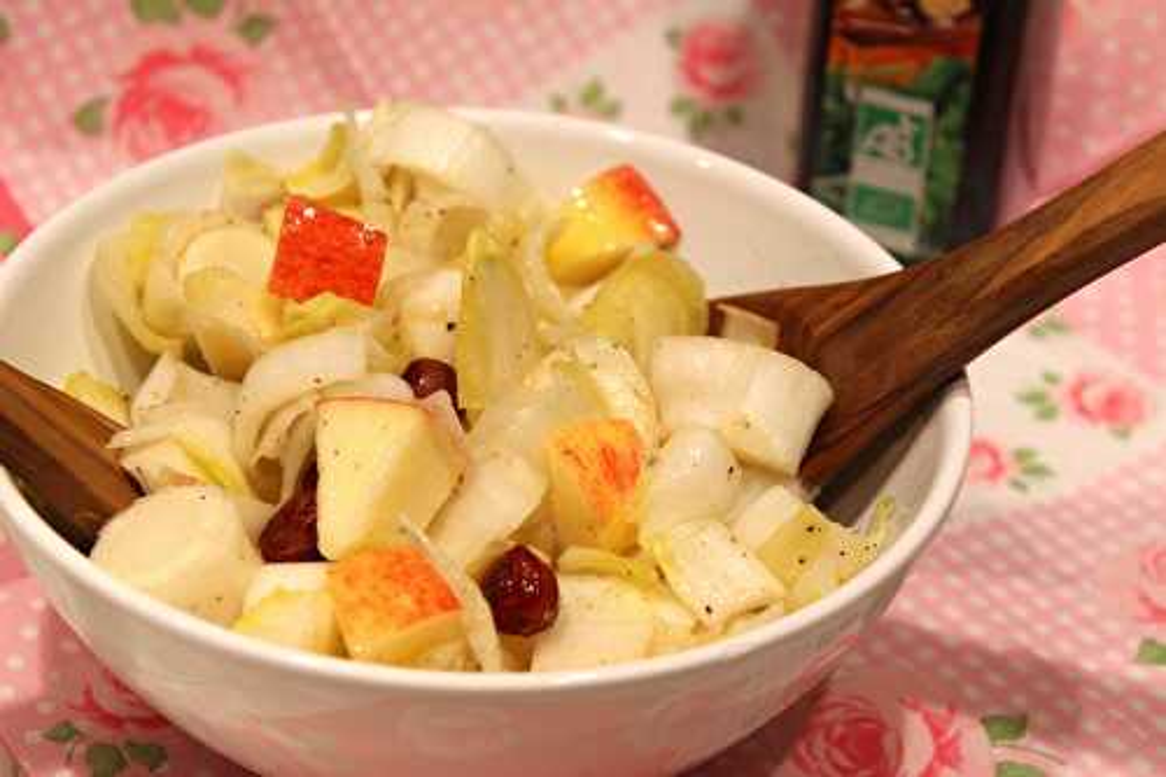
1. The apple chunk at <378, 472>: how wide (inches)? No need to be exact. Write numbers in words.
One inch
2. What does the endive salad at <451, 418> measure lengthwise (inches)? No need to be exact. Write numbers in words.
Six inches
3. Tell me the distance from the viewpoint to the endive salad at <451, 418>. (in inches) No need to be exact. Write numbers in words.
Nineteen inches
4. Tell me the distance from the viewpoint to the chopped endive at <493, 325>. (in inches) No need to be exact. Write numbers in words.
Twenty inches
